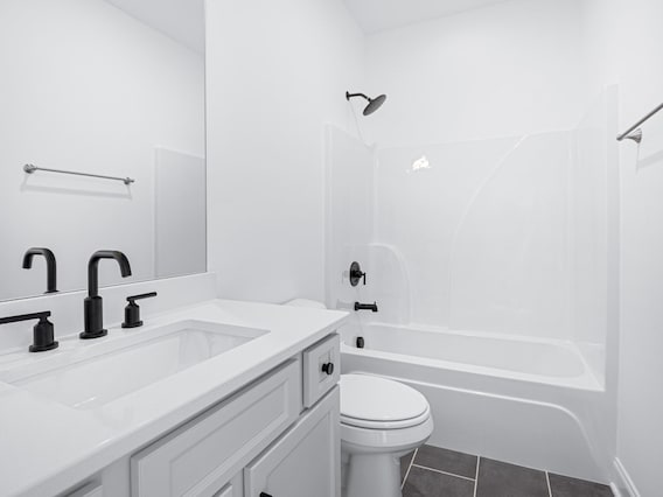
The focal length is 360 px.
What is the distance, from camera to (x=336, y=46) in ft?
7.70

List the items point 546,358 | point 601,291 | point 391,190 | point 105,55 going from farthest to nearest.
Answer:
point 391,190 → point 546,358 → point 601,291 → point 105,55

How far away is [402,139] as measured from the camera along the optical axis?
107 inches

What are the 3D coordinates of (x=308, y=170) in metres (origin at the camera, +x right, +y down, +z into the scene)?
(-0.13, -0.44, 2.02)

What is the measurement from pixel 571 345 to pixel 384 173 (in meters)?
1.71

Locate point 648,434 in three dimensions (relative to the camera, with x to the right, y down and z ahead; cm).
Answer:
(117, 69, 127)

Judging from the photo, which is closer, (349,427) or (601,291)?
(349,427)

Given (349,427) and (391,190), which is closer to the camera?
(349,427)

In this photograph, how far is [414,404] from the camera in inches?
55.2

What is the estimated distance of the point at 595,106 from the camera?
1795mm

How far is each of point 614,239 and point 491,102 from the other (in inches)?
51.3

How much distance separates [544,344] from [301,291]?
155 centimetres

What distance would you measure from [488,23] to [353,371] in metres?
2.47

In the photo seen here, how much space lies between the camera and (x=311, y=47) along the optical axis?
80.4 inches

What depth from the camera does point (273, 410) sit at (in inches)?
31.2

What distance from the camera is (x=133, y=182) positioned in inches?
43.4

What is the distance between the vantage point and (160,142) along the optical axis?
119cm

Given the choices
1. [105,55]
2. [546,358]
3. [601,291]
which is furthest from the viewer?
[546,358]

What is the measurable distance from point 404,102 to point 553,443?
234 centimetres

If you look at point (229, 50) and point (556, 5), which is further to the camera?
point (556, 5)

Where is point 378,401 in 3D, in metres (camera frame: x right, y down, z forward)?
(0.19, 0.61, 1.43)

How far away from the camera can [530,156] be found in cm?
232

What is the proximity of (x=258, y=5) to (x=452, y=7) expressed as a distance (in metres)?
1.54
